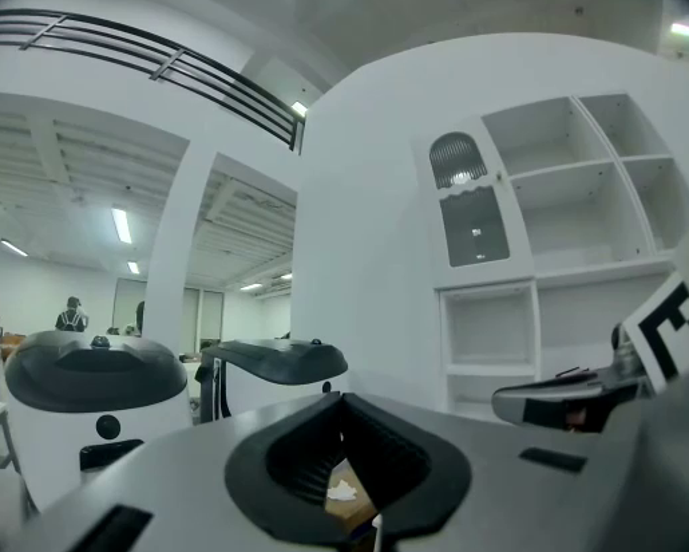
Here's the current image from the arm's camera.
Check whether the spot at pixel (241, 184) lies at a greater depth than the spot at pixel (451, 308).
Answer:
yes
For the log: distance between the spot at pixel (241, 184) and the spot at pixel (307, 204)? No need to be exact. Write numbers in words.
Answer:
seventy-five centimetres
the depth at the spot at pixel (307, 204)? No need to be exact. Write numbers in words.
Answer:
one hundred seventy-two centimetres
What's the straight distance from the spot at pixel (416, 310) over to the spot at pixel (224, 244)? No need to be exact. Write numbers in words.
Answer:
three hundred sixty-four centimetres
